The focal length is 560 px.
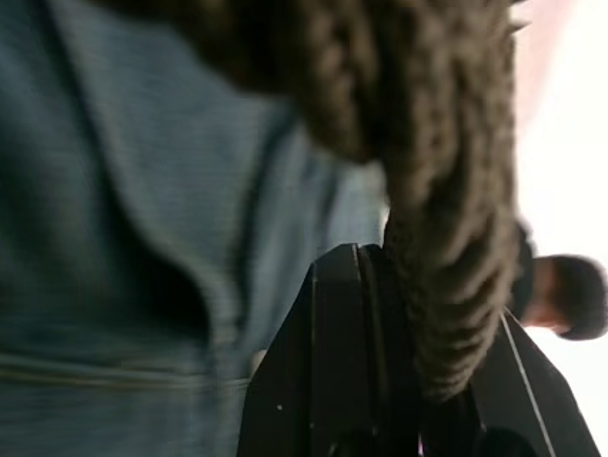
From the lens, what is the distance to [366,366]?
62 mm

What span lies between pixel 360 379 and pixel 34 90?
91mm

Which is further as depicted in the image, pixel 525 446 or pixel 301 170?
pixel 301 170

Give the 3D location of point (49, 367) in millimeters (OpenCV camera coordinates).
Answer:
(-55, 30, 123)

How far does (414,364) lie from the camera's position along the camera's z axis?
0.06 m

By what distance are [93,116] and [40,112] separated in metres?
0.01

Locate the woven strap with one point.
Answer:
[448, 203]

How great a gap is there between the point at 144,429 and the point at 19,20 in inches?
4.04

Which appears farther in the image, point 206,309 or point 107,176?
point 206,309

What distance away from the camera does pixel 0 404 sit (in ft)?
0.37

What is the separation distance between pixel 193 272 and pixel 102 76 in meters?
0.06

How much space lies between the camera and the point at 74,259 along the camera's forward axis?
128 mm

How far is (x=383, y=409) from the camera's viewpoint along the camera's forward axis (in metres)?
0.06

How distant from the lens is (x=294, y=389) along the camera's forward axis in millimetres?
62

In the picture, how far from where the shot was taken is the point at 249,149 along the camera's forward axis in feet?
0.67

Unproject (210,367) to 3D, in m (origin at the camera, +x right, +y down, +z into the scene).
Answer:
(-0.030, 0.045, 0.182)

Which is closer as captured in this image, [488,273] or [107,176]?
[488,273]

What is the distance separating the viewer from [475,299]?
5.4 centimetres
